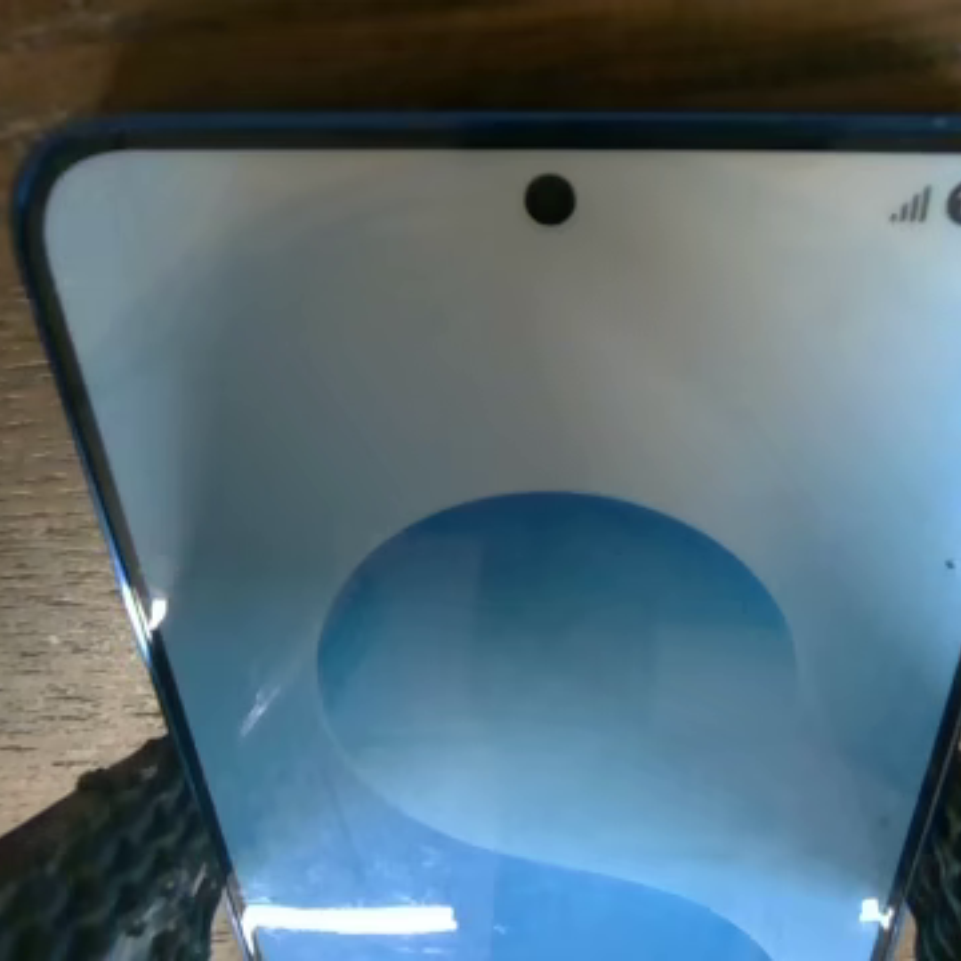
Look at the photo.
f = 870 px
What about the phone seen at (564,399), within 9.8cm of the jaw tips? Yes.
